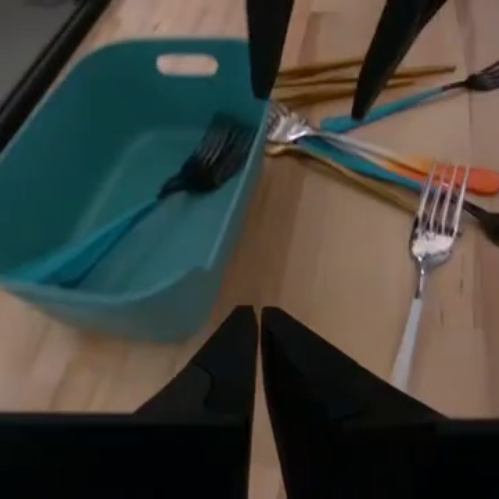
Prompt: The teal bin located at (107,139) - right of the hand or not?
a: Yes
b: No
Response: b

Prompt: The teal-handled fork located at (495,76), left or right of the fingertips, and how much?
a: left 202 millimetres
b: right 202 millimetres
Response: b

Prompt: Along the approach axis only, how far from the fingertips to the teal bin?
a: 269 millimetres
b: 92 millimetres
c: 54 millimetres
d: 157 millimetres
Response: a

